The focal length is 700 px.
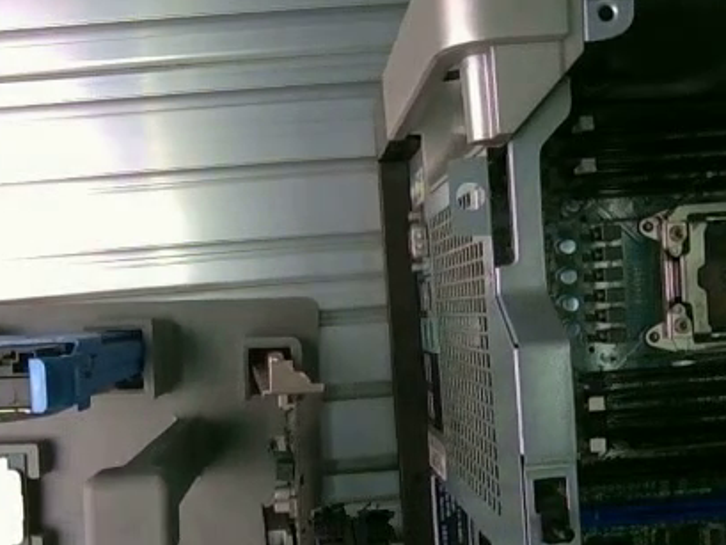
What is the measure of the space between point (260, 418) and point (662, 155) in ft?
0.801

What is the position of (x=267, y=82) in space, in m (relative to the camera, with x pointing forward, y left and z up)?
(0.373, 0.051, 0.099)

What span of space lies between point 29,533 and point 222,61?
0.264 m

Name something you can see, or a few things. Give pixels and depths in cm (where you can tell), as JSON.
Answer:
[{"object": "gpu", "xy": [279, 430]}, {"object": "tray", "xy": [130, 512], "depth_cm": 21.6}]

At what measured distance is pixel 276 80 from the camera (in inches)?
14.72

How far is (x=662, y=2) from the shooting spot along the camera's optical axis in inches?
8.81

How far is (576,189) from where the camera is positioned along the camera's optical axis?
0.363 metres

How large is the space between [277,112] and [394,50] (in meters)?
0.104

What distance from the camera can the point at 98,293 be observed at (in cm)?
36.2

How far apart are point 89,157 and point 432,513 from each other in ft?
0.847

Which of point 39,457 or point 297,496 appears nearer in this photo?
point 297,496

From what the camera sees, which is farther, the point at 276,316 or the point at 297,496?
the point at 276,316

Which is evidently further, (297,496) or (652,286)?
(652,286)

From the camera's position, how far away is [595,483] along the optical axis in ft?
1.170

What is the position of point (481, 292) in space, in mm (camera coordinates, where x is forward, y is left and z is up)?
(237, -39, -7)

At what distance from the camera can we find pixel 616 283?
363mm

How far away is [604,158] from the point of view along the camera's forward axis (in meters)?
0.360

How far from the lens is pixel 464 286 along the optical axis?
0.264m
